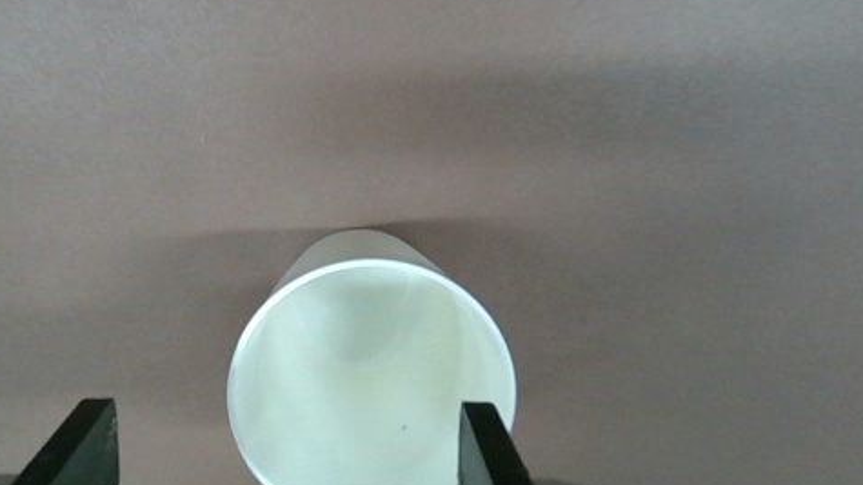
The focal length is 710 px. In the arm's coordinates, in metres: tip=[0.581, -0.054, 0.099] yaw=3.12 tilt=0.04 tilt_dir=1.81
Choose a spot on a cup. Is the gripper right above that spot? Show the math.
Cup: at (367, 347)
Going straight down, the gripper lands at: (301, 313)
Error right in the image ≈ 0.025 m
Error up in the image ≈ -0.014 m
Image right, in the arm's axes = (cos(yaw), sin(yaw)) = (cos(3.12), sin(3.12)) = (-1.000, 0.022)
Image up, in the arm's axes = (-sin(yaw), cos(yaw)) = (-0.022, -1.000)
Move = error right * image right + error up * image up = 0.025 * (-1.000, 0.022) + (-0.014) * (-0.022, -1.000) = (-0.025, 0.015) m
New position = tip + move = (0.581, -0.054) + (-0.025, 0.015) = (0.556, -0.039) m
Distance to move = sqrt((-0.025)^2 + 0.015^2) = 0.029 m
Lined up (within 0.02 m)? 0.029 >= 0.02, so no
